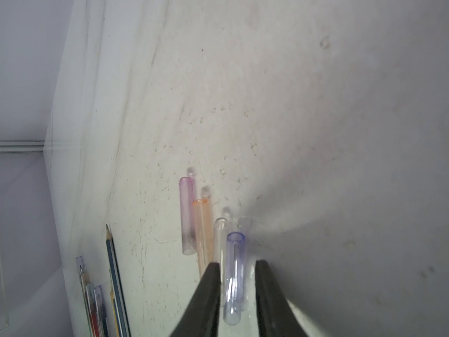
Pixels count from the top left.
lateral/vertical alignment correction for the violet cap at pixel (232,295)
Answer in cm. Round it. Answer in a sentence.
Go 0 cm left and 2 cm down.
